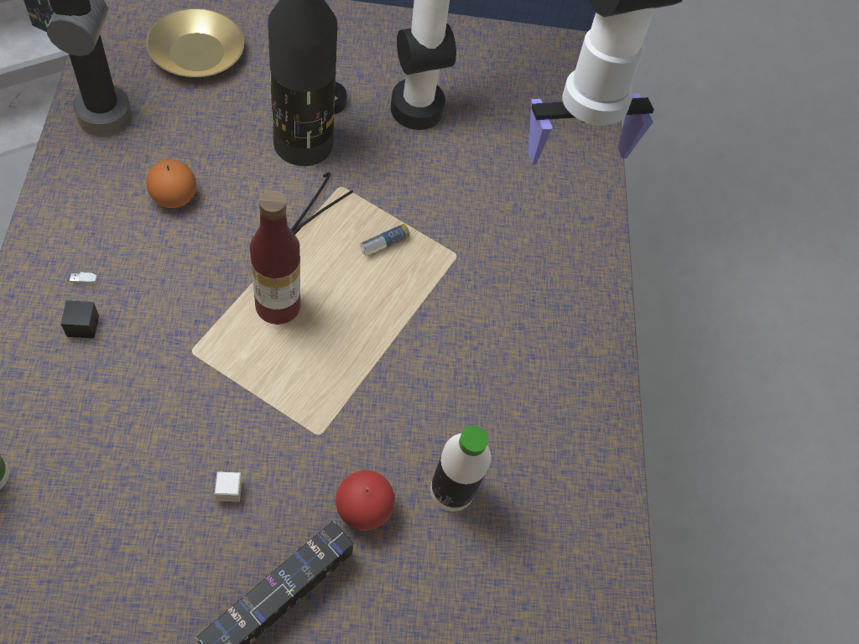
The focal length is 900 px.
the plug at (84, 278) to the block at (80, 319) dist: 0.08 meters
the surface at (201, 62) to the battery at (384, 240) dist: 0.43 meters
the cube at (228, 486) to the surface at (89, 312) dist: 0.29 meters
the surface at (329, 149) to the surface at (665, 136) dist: 1.48 meters
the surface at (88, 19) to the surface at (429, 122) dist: 0.50 meters
